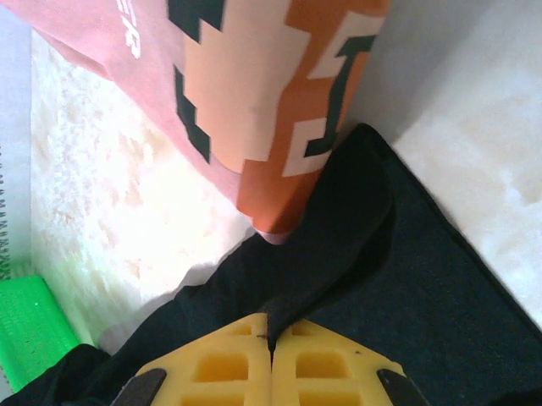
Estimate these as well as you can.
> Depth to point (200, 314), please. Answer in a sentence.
The estimated depth of point (200, 314) from the camera is 26.1 cm.
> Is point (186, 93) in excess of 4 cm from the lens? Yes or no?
yes
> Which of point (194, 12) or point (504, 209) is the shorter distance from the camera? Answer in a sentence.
When point (194, 12) and point (504, 209) are compared by distance to the camera, the closer is point (194, 12).
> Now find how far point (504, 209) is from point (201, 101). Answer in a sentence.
The distance separating point (201, 101) and point (504, 209) is roughly 11.2 cm.
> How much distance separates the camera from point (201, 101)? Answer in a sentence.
Relative to the camera, point (201, 101) sits at a depth of 10.1 cm.
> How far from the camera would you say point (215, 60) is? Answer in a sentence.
From the lens, point (215, 60) is about 8.8 cm away.
